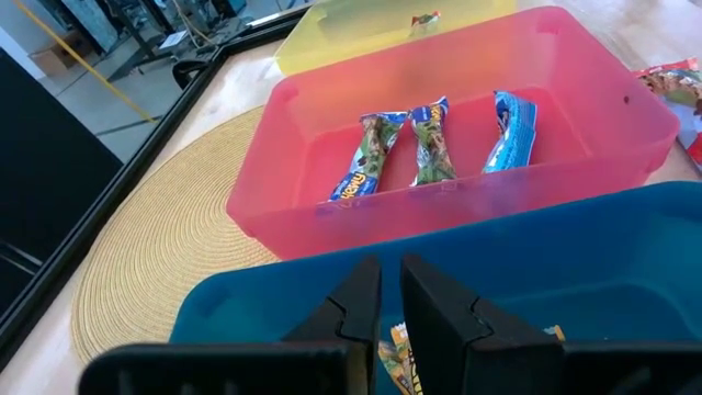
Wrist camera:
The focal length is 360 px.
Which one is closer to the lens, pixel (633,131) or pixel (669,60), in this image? Pixel (633,131) is closest.
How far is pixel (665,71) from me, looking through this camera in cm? Estimated at 24.6 cm.
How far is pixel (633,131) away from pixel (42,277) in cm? Best guess: 51.2 cm.
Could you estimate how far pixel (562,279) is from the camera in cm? 18.8 cm from the camera.
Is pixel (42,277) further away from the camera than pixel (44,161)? No
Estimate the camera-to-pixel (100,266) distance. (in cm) Pixel (100,266) sits about 35.4 cm away.
